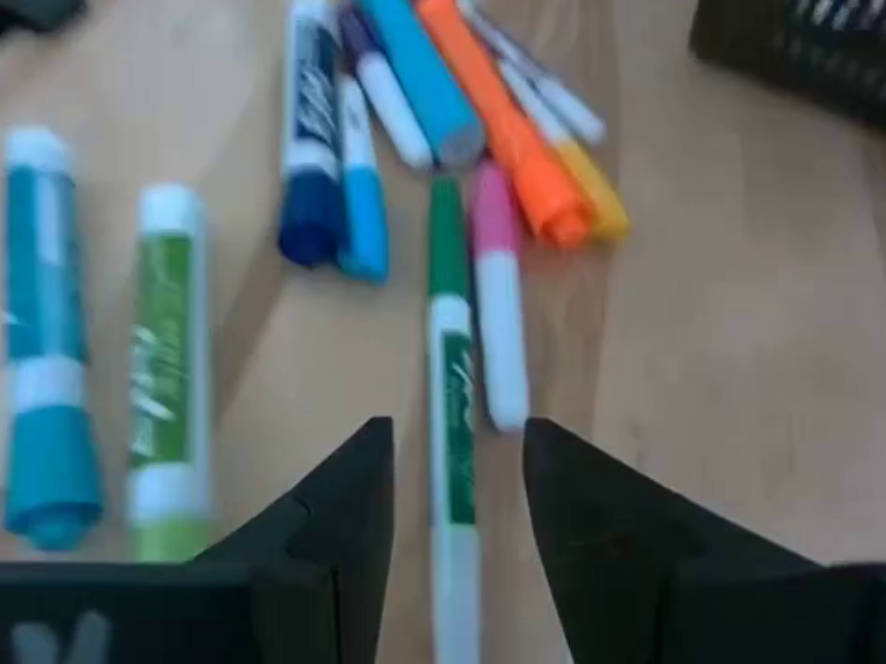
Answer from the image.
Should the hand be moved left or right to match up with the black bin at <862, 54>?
Right for the black bin at <862, 54>.
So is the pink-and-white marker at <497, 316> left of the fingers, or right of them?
Pretty sure it's right.
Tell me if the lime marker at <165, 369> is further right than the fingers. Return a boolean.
False
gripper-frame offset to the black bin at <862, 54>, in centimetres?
Move 15.4 centimetres to the right, 7.5 centimetres up and 13.9 centimetres forward.
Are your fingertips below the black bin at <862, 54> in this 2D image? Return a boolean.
True.
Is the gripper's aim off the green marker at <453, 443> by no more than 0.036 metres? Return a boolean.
True
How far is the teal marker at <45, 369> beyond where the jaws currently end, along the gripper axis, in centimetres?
Estimated 2.5 centimetres.
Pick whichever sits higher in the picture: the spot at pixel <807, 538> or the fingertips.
The fingertips are higher in the picture.
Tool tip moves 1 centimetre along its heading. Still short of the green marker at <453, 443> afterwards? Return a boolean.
True
